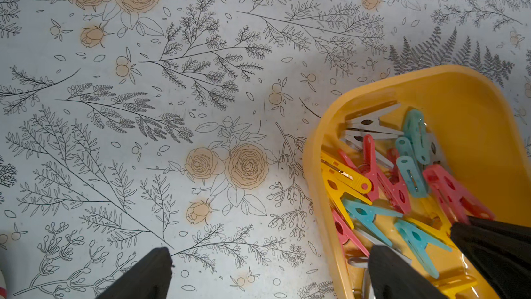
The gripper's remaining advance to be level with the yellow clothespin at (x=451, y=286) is 5.7 cm.
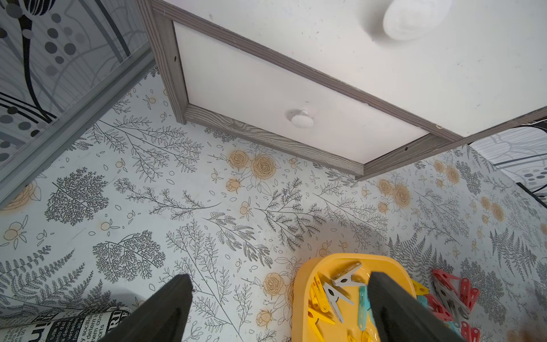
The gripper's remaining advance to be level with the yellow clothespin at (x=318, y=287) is 10.6 cm.
